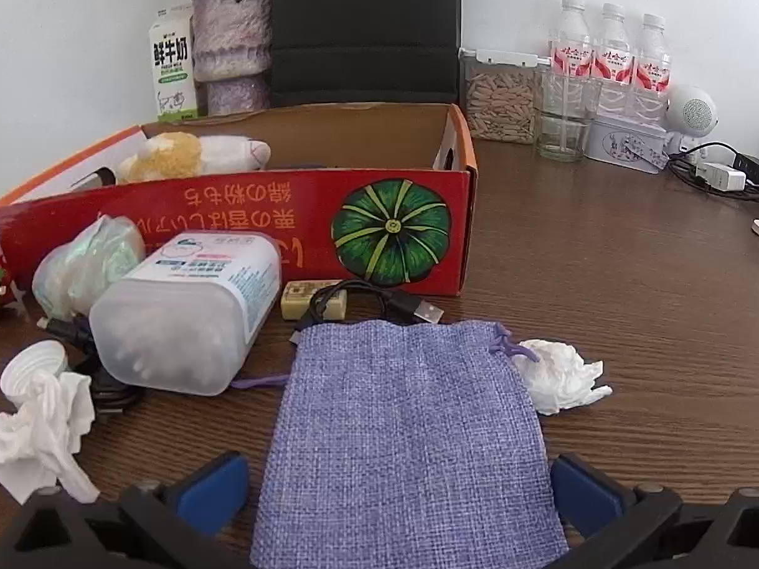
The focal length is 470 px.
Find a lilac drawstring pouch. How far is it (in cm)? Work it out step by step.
Pixel: (408, 470)
Endpoints: (268, 460), (546, 456)
Apparent span = sqrt((546 - 268)^2 + (460 - 456)^2) = 278 px
True span ≈ 9.3 cm
Depth = focal length * true span / apparent span = 470 * 9.3 / 278 = 15.7 cm
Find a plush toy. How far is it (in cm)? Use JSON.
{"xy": [170, 156], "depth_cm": 29.1}
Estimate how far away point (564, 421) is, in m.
0.178
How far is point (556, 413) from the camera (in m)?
0.181
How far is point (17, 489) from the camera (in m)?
0.130
